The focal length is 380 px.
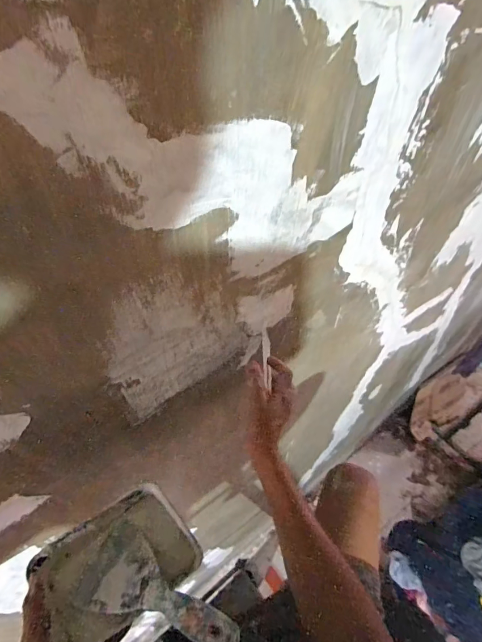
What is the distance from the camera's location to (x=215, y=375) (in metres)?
0.590

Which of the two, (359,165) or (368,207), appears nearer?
(359,165)

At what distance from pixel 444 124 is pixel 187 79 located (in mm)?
393

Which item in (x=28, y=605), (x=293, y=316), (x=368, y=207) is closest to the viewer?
(x=28, y=605)

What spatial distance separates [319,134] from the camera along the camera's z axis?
378mm

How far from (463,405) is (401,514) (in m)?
0.777

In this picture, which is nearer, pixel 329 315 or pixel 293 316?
pixel 293 316

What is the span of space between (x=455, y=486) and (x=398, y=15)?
2679 millimetres

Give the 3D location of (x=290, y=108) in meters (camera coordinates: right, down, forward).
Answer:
(0.042, -0.182, 0.335)

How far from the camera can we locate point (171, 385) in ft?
1.743

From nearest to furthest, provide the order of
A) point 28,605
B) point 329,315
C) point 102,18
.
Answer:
1. point 102,18
2. point 28,605
3. point 329,315

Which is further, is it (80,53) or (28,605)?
(28,605)

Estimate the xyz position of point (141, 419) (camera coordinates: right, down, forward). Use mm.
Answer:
(-142, 141, 540)

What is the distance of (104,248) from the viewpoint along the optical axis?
1.023ft

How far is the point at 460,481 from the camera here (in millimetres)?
2390

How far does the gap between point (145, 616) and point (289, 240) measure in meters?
0.464

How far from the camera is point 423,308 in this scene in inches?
43.47

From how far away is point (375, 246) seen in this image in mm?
627

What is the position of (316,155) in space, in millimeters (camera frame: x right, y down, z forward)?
(77, -168, 398)

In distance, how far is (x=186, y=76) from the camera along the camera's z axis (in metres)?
0.264

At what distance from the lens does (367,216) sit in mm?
542

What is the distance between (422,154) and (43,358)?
52.5cm

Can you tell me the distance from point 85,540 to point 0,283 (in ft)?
1.165
